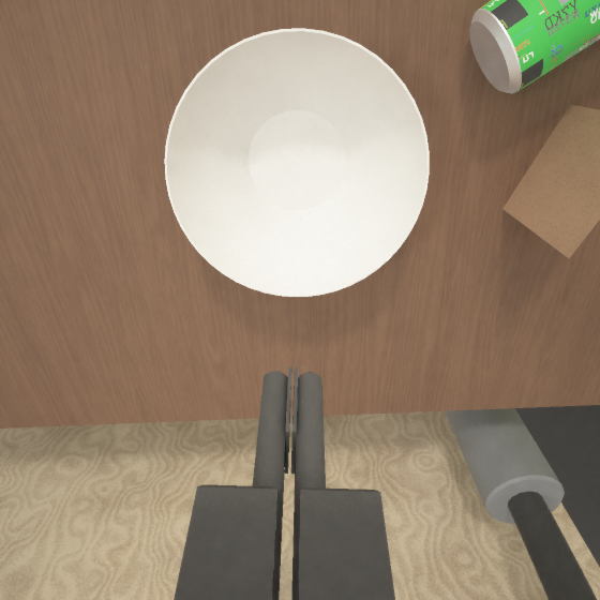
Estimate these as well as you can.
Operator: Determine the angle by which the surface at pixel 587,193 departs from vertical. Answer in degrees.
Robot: 0
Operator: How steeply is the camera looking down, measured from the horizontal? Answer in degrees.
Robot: 60
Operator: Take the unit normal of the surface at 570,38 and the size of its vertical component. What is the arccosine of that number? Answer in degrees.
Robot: 24
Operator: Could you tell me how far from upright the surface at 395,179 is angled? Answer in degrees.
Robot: 37
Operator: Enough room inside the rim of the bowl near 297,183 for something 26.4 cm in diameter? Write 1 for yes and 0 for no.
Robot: 0
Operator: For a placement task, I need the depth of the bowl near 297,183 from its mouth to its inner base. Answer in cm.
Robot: 5.6
